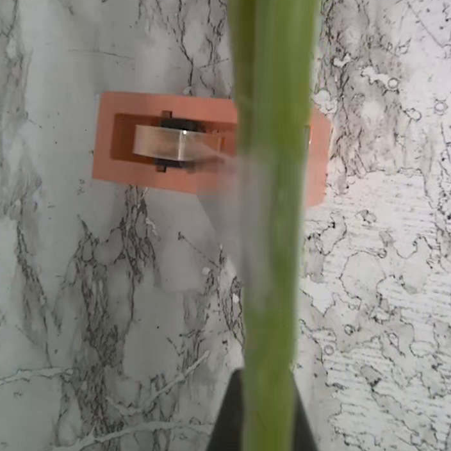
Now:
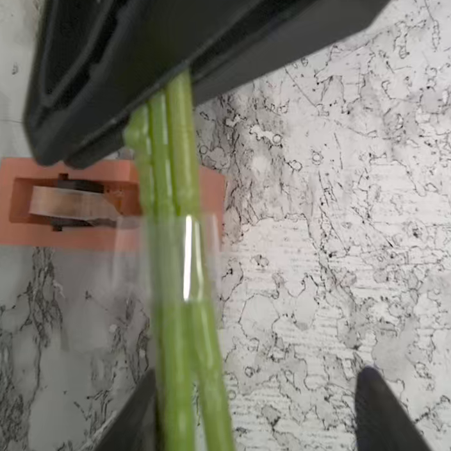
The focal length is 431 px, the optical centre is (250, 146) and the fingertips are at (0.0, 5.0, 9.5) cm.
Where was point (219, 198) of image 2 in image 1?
[323, 145]
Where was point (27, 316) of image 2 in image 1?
[120, 251]
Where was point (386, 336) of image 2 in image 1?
out of view
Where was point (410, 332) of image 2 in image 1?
out of view
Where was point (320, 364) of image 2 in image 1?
[429, 331]
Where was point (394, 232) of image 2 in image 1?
out of view
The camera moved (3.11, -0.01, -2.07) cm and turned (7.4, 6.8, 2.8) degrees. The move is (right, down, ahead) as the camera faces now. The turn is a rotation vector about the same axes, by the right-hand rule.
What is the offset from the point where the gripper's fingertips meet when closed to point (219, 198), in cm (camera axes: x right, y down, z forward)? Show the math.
Same point in image 1: (323, 145)
Lens distortion: small
With the camera's turn undone = (323, 145) rotated by (-7.4, -6.8, -2.8) degrees = (273, 198)
Disparity in x = 273 - 219 = 54 px
Pixels from centre = 273 - 250 = 23 px
Depth = (focal length * move right - pixels from centre * move ahead) / disparity = (431 * 3.11 - 23 * (-2.07)) / 54 = (1340.41 - (-47.61)) / 54 = 1388.02 / 54 = 25.7 cm
Right of the camera ~ -1.9 cm
Down from the camera ~ 2.9 cm
From the fingertips = (right, down, depth) - fingertips = (-1.9, 2.9, 25.7) - (0.0, 5.0, 9.5) = (-1.9, -2.1, 16.2) cm
Between the fingers? no
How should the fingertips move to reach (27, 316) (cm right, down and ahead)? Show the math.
Same point in image 1: (120, 251)
Lens distortion: small
With the camera's turn undone = (120, 251) rotated by (-7.4, -6.8, -2.8) degrees = (62, 327)
Disparity in x = 62 - 27 = 35 px
Pixels from centre = 62 - 250 = -188 px
Depth = (focal length * move right - pixels from centre * move ahead) / disparity = (431 * 3.11 - (-188) * (-2.07)) / 35 = (1340.41 - 389.16) / 35 = 951.25 / 35 = 27.2 cm
Right of the camera ~ -14.2 cm
Down from the camera ~ 10.1 cm
From the fingertips = (right, down, depth) - fingertips = (-14.2, 10.1, 27.2) - (0.0, 5.0, 9.5) = (-14.2, 5.1, 17.7) cm
Between the fingers? no
